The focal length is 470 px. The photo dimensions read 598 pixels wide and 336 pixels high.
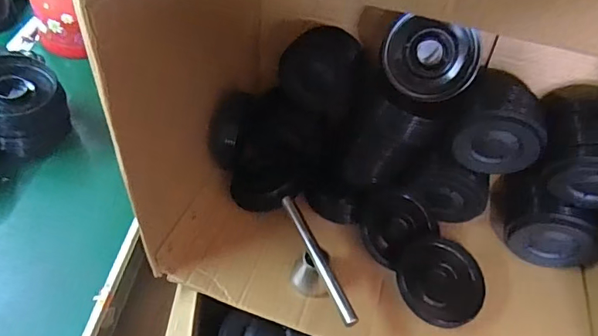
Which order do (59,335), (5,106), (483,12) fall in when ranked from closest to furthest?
(59,335) < (483,12) < (5,106)

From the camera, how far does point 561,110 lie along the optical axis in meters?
0.631

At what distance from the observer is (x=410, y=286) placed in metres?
0.658

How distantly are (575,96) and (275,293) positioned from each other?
48.8 cm

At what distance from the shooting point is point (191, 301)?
2.104ft

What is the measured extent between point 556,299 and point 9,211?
77.4cm

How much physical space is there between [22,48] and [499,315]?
94.3 cm

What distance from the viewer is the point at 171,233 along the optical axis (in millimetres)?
668

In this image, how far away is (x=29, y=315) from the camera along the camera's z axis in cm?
58.6

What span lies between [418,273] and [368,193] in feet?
0.465

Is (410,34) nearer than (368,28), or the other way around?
(410,34)

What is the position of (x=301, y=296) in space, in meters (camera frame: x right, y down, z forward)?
(0.004, 0.178, 0.652)

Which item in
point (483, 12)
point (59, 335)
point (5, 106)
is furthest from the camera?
point (5, 106)

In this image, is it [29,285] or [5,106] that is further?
[5,106]

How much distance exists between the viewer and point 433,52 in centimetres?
61.2

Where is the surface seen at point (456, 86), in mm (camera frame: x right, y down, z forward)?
(210, -109, 629)

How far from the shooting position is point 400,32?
2.072 ft

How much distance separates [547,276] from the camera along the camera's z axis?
26.18 inches

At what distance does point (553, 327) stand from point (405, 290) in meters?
0.196

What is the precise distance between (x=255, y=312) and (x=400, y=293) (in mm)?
199

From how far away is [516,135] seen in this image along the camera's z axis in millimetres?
611

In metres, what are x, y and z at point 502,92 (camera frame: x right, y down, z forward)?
(0.281, -0.104, 0.650)

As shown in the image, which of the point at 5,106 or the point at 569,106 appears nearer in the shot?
the point at 569,106
